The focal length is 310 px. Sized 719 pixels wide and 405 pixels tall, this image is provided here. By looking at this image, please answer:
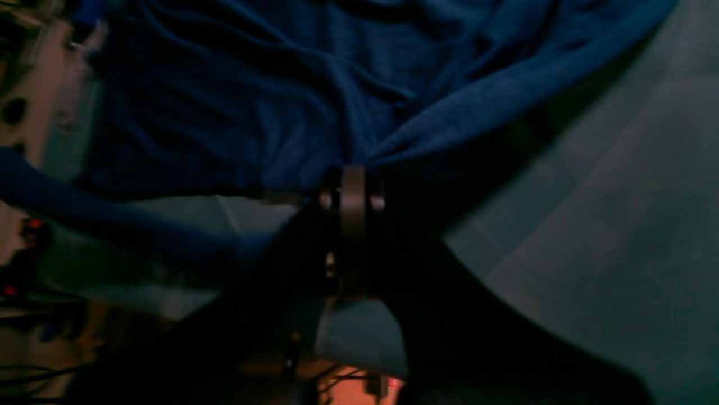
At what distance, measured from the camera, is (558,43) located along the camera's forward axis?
0.567 feet

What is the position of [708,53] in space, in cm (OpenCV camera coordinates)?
(16.6, -7.1, 14.2)

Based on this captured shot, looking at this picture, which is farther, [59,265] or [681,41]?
[59,265]

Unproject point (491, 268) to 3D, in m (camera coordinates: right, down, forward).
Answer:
(0.073, 0.036, 0.169)

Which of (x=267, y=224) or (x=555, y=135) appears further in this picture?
(x=267, y=224)

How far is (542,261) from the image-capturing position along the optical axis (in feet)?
0.53

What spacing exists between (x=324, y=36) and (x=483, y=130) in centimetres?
15.5

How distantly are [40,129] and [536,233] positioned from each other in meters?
0.75

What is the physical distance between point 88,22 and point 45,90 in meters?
0.17

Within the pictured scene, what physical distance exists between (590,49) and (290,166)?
201 mm

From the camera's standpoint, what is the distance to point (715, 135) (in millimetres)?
138

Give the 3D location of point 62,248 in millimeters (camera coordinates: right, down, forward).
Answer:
(-370, 57, 378)

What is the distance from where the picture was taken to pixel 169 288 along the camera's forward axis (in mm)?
288

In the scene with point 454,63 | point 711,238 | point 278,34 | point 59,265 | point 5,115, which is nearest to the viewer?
point 711,238

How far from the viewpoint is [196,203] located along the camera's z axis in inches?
11.37

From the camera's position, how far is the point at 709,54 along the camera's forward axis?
14.2cm

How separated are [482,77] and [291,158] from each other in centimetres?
14.6

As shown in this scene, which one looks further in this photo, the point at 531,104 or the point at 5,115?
the point at 5,115

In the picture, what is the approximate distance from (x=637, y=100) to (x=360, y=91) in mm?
160

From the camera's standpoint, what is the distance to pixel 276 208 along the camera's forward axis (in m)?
0.25

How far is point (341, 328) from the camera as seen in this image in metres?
0.20

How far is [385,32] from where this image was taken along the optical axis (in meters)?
0.23

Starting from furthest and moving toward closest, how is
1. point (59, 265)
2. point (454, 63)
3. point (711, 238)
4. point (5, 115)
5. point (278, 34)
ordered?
point (5, 115) → point (59, 265) → point (278, 34) → point (454, 63) → point (711, 238)
